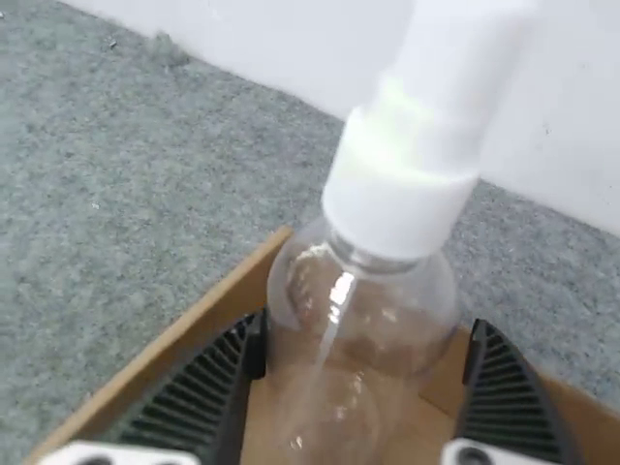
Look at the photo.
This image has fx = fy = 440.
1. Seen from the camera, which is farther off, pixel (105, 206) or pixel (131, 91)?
That's pixel (131, 91).
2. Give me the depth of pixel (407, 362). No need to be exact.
Maybe 10cm.
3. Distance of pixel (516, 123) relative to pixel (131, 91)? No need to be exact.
~24cm
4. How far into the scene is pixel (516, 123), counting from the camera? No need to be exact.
I'd estimate 24cm.
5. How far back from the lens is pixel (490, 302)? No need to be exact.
Around 22cm.
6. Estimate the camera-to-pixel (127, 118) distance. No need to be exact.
The camera is 28cm from pixel (127, 118).
